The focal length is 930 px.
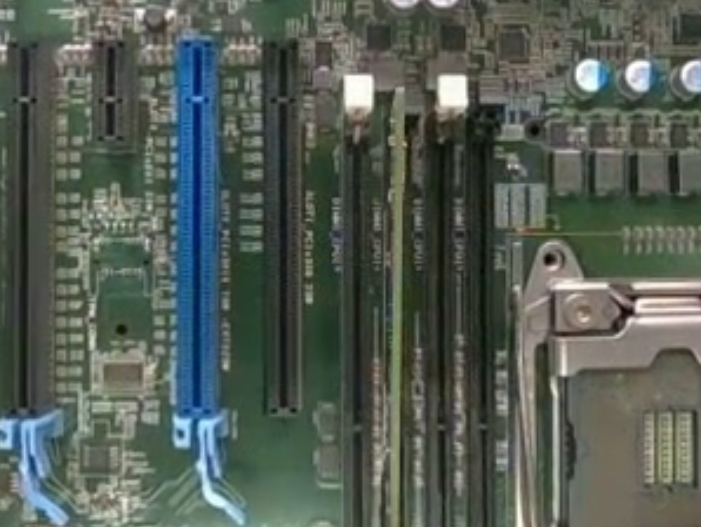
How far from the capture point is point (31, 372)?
8.78 inches

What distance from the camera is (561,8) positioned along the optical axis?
232 millimetres

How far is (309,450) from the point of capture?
0.758ft

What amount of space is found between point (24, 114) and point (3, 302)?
1.83 inches

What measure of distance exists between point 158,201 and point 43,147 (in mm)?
31

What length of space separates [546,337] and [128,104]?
117 mm

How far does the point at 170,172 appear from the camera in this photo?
0.229 metres

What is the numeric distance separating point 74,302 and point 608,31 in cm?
15.0

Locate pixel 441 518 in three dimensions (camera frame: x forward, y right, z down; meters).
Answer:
(0.230, 0.022, 0.063)

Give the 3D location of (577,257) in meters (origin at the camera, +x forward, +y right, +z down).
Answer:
(0.232, 0.057, -0.002)

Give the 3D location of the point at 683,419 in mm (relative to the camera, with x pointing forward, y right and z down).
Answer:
(231, 83, 39)

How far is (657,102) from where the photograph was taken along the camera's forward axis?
0.763 feet

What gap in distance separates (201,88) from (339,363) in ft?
0.247

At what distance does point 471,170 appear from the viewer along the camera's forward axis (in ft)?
0.753

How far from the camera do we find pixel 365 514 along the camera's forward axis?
0.756 feet

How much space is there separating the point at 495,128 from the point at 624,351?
0.063m

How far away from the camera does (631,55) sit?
233mm

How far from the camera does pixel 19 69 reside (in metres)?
0.224
